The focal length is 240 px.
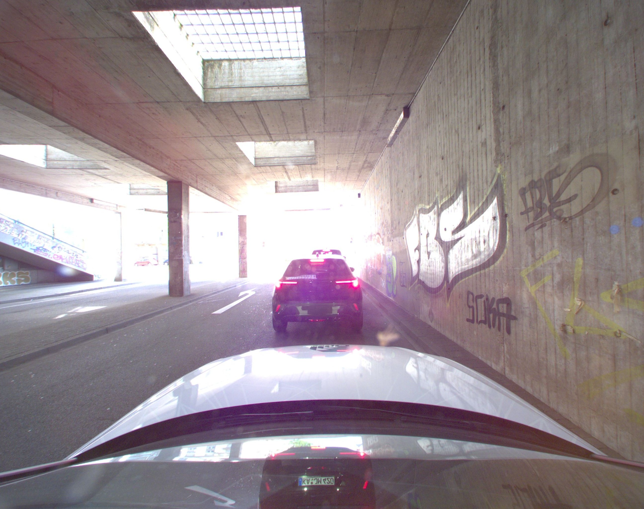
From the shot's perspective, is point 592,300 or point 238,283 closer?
point 592,300

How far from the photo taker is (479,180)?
3180 mm

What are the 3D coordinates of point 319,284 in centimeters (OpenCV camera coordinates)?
(-13, 56, 440)

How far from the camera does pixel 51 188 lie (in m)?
11.4

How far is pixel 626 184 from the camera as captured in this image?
164 cm

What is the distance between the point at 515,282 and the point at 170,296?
962 cm

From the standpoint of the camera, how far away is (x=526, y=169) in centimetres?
242

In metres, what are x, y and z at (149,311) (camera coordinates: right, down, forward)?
(-4.64, 1.50, 6.32)

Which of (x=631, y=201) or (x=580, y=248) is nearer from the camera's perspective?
(x=631, y=201)

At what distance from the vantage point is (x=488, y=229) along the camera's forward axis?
9.85 ft

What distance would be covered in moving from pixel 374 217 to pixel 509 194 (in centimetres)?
734

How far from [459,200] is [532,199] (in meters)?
1.28

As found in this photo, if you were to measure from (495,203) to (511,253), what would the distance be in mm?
632

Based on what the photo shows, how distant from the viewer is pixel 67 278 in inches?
612

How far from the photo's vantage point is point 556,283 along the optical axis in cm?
215

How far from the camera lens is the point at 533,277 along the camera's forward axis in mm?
2379

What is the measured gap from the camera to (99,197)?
13.3m

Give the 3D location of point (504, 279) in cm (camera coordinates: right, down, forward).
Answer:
(204, 30, 276)

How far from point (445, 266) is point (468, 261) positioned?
663 millimetres

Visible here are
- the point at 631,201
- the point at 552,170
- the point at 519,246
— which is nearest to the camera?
the point at 631,201

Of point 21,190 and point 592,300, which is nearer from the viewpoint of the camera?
point 592,300

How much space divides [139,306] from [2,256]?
12736 millimetres

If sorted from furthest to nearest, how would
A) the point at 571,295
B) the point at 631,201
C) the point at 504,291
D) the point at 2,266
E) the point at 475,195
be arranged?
the point at 2,266, the point at 475,195, the point at 504,291, the point at 571,295, the point at 631,201
